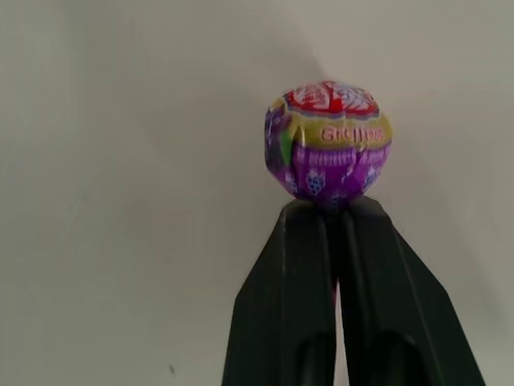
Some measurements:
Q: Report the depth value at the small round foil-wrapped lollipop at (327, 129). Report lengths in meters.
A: approx. 0.080 m
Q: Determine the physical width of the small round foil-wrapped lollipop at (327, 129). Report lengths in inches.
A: approx. 1.0 in
